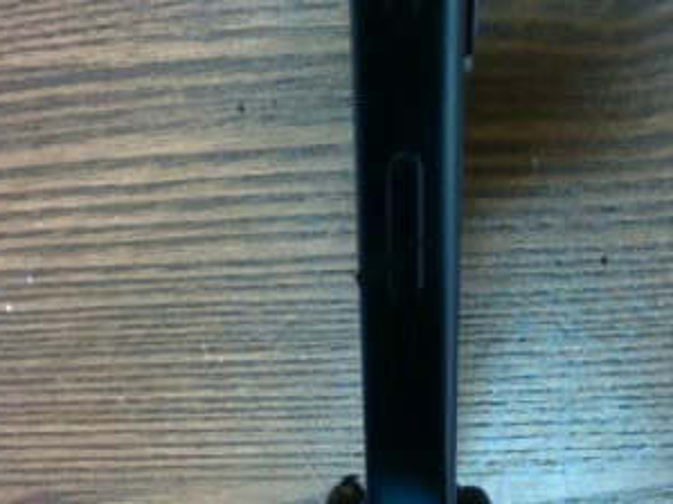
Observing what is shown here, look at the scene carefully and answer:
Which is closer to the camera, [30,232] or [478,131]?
[478,131]

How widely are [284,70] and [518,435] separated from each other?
8.3 centimetres

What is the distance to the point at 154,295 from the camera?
0.496 feet

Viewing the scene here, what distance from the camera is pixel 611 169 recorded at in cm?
12.1

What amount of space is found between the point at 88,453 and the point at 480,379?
9.0cm

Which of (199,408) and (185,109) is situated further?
(199,408)

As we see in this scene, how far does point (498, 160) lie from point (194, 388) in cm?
7.9

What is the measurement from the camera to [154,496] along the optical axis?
6.71 inches

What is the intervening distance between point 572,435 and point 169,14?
4.27 inches

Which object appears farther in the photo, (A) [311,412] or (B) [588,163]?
(A) [311,412]

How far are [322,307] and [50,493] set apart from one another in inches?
3.33

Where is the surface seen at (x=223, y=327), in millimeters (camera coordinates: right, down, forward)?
(-22, 15, 150)

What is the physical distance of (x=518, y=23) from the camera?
0.117m

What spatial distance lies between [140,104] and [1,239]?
43 millimetres

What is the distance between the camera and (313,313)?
14.4cm

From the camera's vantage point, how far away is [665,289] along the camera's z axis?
0.413 ft

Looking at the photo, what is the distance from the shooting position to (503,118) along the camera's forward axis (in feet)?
0.402

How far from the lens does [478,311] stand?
13.6 cm

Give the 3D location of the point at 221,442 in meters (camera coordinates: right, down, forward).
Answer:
(-0.024, 0.041, 0.160)

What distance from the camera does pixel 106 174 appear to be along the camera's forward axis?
144mm

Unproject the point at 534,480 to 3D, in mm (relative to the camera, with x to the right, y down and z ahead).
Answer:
(41, 47, 146)
